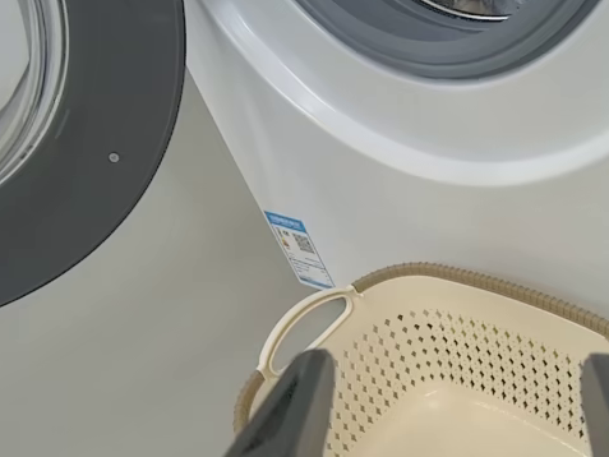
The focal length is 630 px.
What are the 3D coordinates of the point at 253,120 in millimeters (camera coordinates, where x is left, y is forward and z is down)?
(45, 616, -101)

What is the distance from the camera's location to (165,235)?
3.408 ft

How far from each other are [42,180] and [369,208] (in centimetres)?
25.9

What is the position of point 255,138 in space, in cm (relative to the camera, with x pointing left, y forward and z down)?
(4.4, 63.2, -8.6)

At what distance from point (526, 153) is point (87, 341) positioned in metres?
0.660

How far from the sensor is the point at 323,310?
804 millimetres

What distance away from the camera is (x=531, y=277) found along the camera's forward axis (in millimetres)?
474

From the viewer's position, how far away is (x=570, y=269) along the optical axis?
17.31 inches

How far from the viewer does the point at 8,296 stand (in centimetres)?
54.8

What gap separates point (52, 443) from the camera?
0.734 metres

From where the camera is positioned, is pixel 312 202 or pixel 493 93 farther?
pixel 312 202

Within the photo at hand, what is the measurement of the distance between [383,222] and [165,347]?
0.367 m

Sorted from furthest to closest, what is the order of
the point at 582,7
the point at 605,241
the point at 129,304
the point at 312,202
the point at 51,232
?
1. the point at 129,304
2. the point at 312,202
3. the point at 51,232
4. the point at 605,241
5. the point at 582,7

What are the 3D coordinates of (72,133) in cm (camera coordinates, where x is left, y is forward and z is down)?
(17.1, 52.0, -7.1)

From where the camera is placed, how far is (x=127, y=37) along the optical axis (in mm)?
515

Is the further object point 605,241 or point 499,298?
point 499,298

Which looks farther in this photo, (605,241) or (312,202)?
(312,202)

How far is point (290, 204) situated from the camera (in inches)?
26.49

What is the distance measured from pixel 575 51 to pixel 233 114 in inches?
13.98

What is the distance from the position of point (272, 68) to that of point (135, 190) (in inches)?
6.04

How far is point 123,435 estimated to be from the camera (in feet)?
2.300

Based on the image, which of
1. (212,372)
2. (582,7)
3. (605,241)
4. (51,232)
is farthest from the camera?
(212,372)

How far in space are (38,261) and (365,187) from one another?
10.60 inches
